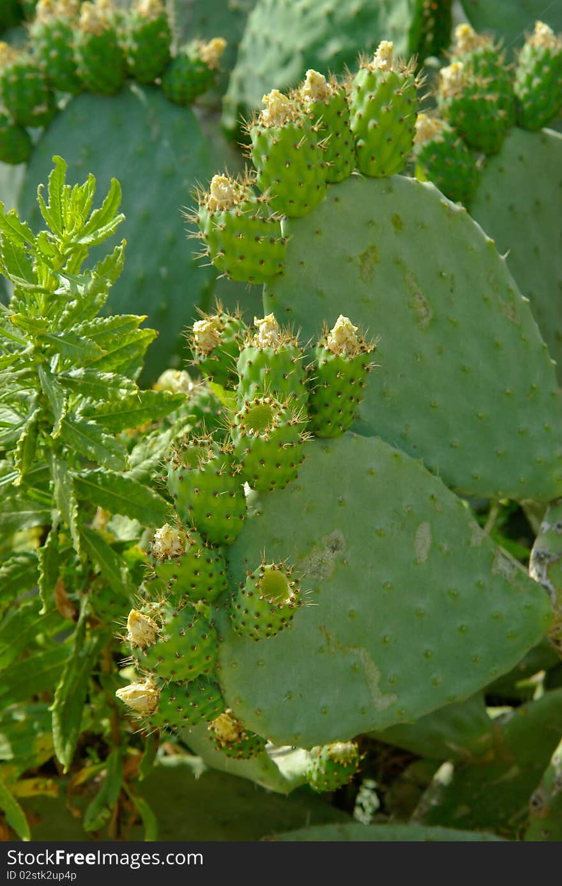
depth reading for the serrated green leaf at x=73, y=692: 80.1 centimeters.
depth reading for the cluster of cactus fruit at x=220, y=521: 68.7 centimeters.
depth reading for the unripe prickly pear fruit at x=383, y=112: 78.5 centimeters.
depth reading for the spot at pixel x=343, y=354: 72.1 centimeters.
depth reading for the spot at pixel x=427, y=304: 80.5 centimeters.
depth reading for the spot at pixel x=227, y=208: 73.5 centimeters.
